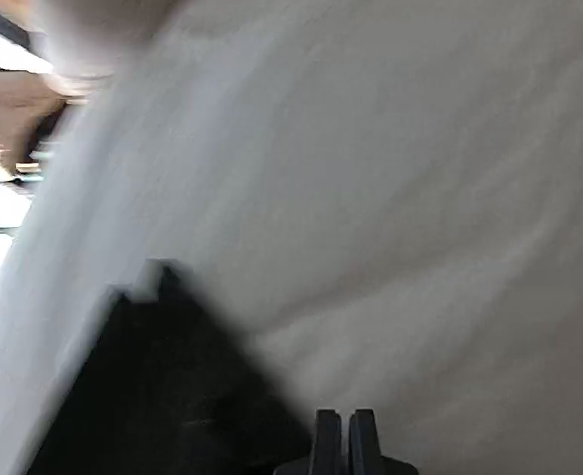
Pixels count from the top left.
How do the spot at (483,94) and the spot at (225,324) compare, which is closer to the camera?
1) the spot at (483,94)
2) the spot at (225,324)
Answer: 1
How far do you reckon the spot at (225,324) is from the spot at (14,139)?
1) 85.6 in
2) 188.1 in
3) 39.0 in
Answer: 1
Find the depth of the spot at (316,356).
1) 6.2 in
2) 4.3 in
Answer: 1
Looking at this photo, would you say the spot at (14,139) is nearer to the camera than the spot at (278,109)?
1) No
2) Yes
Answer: 1
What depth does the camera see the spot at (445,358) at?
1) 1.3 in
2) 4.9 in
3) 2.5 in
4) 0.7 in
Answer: 2
